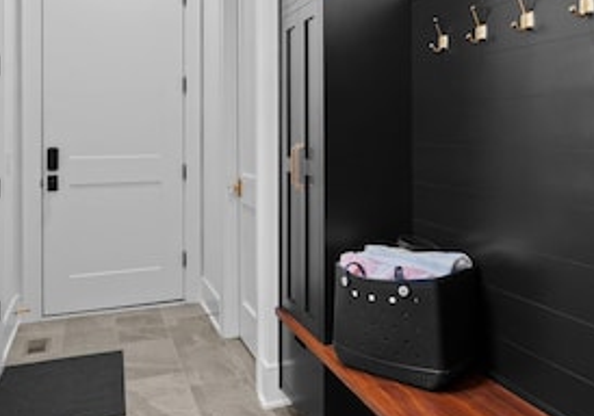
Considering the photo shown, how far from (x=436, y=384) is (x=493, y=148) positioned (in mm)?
721

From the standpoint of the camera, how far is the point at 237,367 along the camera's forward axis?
11.5ft

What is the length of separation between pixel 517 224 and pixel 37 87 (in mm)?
3485

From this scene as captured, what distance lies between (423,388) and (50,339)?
2.86m

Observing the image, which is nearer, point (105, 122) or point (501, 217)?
point (501, 217)

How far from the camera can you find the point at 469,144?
2.05 metres

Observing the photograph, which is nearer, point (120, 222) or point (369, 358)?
point (369, 358)

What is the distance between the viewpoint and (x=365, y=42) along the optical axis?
2.40 meters

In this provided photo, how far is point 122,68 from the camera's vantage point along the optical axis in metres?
4.49

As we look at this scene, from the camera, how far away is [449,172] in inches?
86.0

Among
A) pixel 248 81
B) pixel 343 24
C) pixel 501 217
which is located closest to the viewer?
pixel 501 217

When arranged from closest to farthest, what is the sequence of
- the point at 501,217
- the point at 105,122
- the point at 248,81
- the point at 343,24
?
the point at 501,217, the point at 343,24, the point at 248,81, the point at 105,122

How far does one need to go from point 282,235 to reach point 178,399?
914 millimetres

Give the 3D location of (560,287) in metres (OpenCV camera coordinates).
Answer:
(0.69, 0.21, 1.63)

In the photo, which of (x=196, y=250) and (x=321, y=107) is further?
(x=196, y=250)

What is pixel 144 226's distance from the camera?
4.65 metres

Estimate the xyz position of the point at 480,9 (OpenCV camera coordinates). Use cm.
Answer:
(58, -62, 192)

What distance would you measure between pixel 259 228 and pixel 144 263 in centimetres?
184

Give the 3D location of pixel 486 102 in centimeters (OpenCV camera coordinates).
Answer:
(60, -33, 193)

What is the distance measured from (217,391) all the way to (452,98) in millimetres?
1857

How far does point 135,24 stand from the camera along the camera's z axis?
448 centimetres

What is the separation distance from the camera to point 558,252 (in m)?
1.63

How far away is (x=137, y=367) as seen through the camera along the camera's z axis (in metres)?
3.60
